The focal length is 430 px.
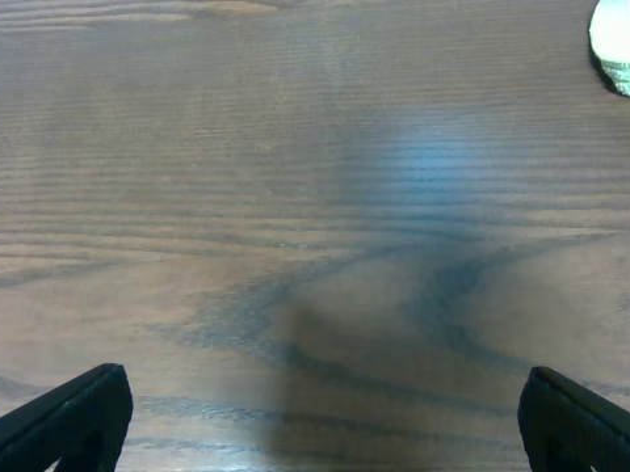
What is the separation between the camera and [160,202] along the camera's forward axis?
237 millimetres

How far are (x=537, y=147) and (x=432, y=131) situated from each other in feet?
0.185

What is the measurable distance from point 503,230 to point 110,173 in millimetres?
219

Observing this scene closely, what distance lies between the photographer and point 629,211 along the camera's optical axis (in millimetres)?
208

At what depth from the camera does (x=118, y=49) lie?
291mm

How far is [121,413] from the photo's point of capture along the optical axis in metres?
0.093

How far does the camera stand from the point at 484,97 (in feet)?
0.801

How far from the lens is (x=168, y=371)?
200 millimetres

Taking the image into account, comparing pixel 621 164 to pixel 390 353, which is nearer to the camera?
pixel 390 353

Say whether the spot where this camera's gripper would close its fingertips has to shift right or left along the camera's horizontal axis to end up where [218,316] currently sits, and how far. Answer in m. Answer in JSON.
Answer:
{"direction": "left", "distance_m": 0.047}

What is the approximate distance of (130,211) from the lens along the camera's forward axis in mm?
237

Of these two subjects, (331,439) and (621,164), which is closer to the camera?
(331,439)

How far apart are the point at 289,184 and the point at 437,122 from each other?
0.299 feet

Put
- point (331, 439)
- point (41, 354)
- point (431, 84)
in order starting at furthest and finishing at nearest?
point (431, 84) → point (41, 354) → point (331, 439)

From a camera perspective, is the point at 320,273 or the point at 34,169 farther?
the point at 34,169

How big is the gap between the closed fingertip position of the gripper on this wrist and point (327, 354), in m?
0.103

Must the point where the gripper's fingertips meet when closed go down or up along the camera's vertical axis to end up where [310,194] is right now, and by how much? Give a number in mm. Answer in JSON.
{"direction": "up", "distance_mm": 56}

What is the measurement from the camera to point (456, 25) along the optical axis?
0.269 metres

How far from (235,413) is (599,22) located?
302 millimetres

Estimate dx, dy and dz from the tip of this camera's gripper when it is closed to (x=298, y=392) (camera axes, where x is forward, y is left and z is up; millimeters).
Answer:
(95, 8, -36)

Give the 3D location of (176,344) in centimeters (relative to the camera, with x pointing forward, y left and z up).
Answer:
(20.5, 6.6, -5.2)

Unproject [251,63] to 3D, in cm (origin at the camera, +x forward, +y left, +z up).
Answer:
(27.3, 4.1, 11.0)

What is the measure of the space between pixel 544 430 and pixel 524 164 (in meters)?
0.172

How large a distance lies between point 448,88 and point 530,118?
0.049 meters

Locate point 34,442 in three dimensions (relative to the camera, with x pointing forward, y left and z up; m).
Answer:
(0.066, 0.044, -0.032)

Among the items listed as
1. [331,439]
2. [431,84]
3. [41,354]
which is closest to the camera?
[331,439]

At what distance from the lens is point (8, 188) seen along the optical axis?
0.828 ft
